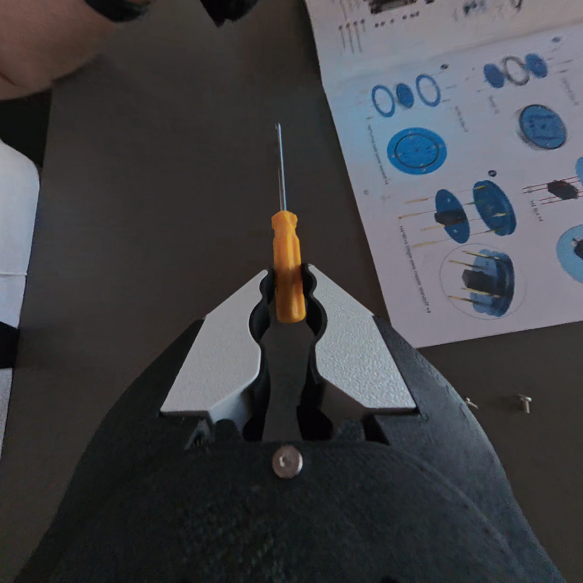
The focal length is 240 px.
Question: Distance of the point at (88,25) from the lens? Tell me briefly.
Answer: The depth of the point at (88,25) is 20.0 cm.

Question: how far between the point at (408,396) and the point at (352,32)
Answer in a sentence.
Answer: Measured in 3D, the distance from the point at (408,396) to the point at (352,32) is 26.5 cm.

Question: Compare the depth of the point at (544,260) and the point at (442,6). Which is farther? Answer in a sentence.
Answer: Between the point at (544,260) and the point at (442,6), the one lying at greater depth is the point at (442,6).

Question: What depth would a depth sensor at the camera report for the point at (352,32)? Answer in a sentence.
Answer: The point at (352,32) lies at roughly 19.2 cm from the camera.

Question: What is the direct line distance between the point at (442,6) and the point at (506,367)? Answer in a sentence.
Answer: The point at (442,6) and the point at (506,367) are 26.5 cm apart.

